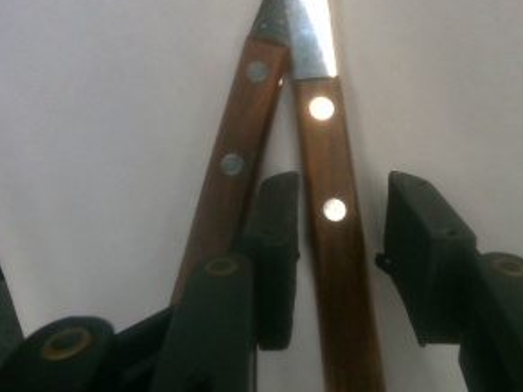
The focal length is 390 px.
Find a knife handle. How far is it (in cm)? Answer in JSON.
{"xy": [263, 63], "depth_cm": 11.2}
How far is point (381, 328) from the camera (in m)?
0.114
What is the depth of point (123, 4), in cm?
12.3
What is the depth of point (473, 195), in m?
0.115
